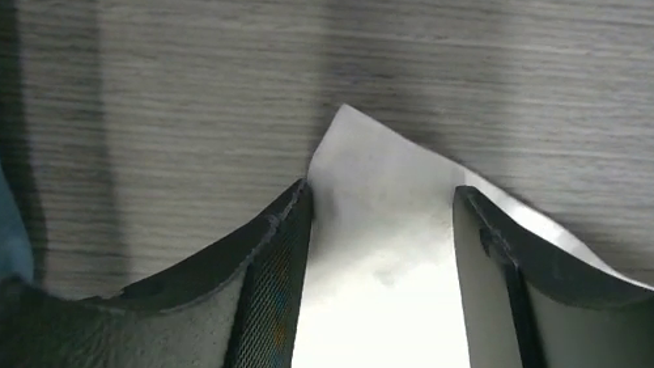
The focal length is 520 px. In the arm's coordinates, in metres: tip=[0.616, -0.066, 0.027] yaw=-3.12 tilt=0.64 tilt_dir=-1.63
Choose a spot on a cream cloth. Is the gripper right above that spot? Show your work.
Cream cloth: at (370, 308)
Going straight down, the gripper lands at: (385, 185)
Error right in the picture ≈ -0.005 m
Error up in the picture ≈ -0.042 m
Picture right, in the arm's axes = (cos(yaw), sin(yaw)) = (cos(-3.12), sin(-3.12)) = (-1.000, -0.022)
Picture up, in the arm's axes = (-sin(yaw), cos(yaw)) = (0.022, -1.000)
Move = error right × picture right + error up × picture up = -0.005 × (-1.000, -0.022) + (-0.042) × (0.022, -1.000) = (0.004, 0.042) m
Goal = tip + move = (0.616, -0.066) + (0.004, 0.042) = (0.620, -0.024) m
Length of the move = √(0.004² + 0.042²) = 0.042 m
Lined up (within 0.02 m)? 0.042 ≥ 0.02, so no
